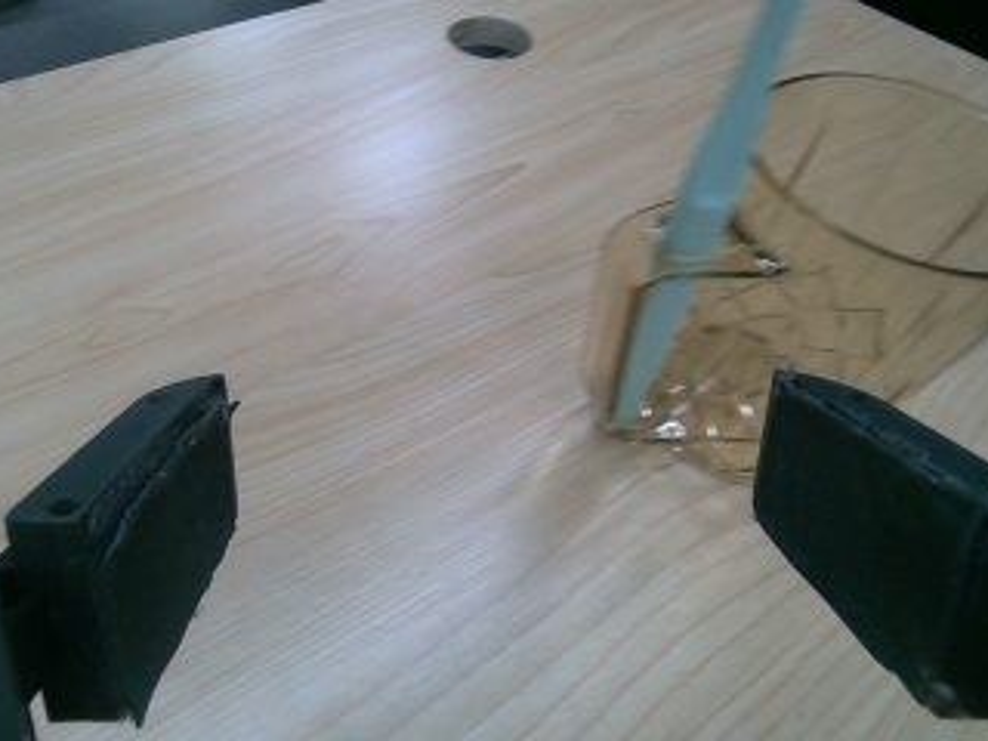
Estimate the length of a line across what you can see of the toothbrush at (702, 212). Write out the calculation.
Physical size ~ 1.3 cm
Endpoints: (674, 202), (729, 222)
Size in pixels = sqrt((729 - 674)**2 + (222 - 202)**2) = 59 px
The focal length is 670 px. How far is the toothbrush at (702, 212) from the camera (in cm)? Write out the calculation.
Depth = focal length * physical size / size in pixels = 670 * 1.3 / 59 = 14.8 cm
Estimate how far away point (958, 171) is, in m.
0.18
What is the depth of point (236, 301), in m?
0.25
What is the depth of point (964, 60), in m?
0.40
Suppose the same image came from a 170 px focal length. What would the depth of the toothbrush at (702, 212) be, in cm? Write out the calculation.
Depth = focal length * physical size / size in pixels = 170 * 1.3 / 59 = 3.7 cm
